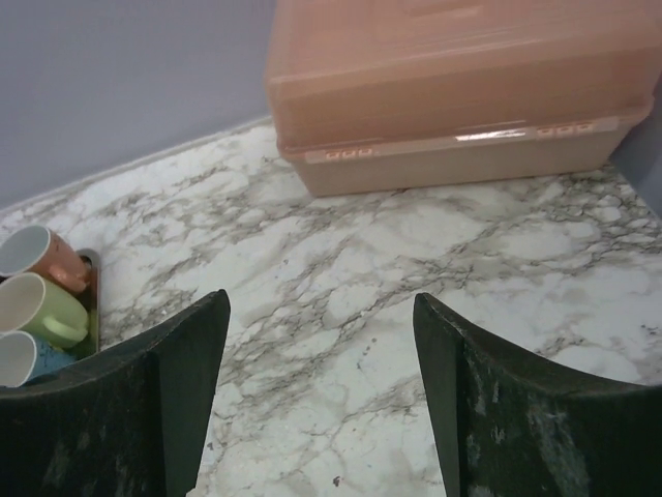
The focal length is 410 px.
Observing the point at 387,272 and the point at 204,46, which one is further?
the point at 204,46

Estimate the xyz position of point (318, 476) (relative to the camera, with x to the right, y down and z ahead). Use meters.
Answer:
(-0.017, 0.239, 0.428)

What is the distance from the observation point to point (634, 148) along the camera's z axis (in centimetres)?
49.9

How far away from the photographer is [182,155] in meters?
0.717

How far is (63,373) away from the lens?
82mm

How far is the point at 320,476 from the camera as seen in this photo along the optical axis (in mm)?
427

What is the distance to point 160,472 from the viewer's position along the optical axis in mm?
93

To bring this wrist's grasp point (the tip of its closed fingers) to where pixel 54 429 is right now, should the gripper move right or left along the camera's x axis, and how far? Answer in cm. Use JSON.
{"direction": "left", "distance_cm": 3.5}

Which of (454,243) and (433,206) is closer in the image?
(454,243)

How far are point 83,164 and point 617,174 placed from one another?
849mm

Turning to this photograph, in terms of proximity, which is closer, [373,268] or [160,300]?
[373,268]

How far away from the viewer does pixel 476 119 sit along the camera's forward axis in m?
0.450

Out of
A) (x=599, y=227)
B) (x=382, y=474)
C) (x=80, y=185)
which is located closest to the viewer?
(x=382, y=474)

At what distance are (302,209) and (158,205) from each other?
0.831ft

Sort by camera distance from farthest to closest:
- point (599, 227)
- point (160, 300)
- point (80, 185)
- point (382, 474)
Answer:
point (80, 185) → point (160, 300) → point (599, 227) → point (382, 474)

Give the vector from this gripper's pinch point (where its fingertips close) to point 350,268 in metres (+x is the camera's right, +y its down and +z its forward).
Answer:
(0.027, 0.003, 0.391)

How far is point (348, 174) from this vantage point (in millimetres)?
538

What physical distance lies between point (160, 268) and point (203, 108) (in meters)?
0.286

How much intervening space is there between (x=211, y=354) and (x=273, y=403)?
1.227 ft

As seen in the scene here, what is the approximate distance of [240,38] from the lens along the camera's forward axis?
60.9cm

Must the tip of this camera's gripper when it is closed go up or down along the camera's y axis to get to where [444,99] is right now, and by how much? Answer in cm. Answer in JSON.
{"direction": "up", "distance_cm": 18.1}

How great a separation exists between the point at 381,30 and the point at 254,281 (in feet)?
1.135

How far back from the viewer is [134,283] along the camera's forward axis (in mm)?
602

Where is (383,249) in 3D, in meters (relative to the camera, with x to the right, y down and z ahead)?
(0.066, -0.003, 0.544)

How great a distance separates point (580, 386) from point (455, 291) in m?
0.446

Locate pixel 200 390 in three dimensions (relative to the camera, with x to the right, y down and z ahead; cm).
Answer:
(-4.0, 4.2, 12.0)

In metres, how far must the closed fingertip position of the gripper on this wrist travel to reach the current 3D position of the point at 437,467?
0.346
